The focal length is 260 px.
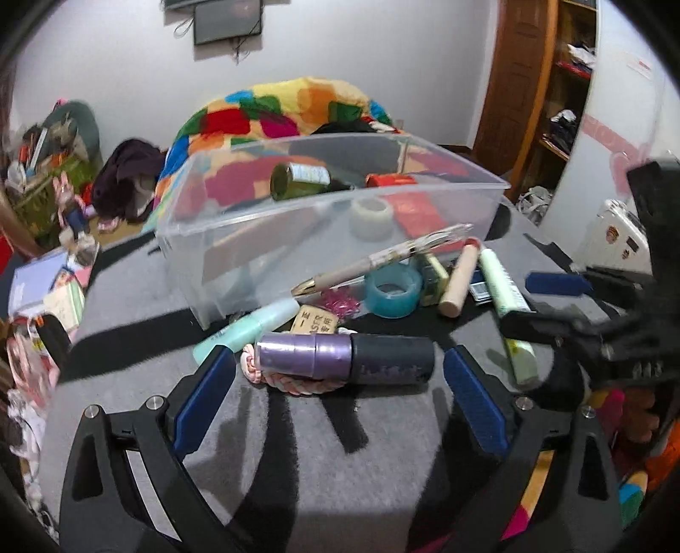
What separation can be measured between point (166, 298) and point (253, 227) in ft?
0.355

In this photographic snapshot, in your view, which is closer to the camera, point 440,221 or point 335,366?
point 335,366

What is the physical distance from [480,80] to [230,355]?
2.705 metres

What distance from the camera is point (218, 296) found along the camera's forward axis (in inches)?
5.86

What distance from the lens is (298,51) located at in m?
1.171

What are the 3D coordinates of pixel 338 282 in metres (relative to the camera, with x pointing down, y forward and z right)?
(0.005, 0.167, -0.002)

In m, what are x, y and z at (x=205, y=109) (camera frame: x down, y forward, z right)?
(-0.540, 0.643, -0.440)

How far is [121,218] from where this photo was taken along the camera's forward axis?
0.662 m

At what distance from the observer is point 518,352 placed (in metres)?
0.130

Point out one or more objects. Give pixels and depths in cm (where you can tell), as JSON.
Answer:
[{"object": "purple bottle", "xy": [347, 360], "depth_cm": 11.6}, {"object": "clear plastic bin", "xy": [332, 238]}]

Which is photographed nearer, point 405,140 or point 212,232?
point 212,232

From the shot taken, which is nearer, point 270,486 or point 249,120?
point 270,486

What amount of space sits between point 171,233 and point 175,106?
1716 mm

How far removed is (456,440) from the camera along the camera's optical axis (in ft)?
0.345

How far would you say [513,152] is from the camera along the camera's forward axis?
164.4 centimetres

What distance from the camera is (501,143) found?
1729 mm

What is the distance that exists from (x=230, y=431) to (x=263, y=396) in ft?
0.091

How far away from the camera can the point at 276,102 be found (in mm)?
719
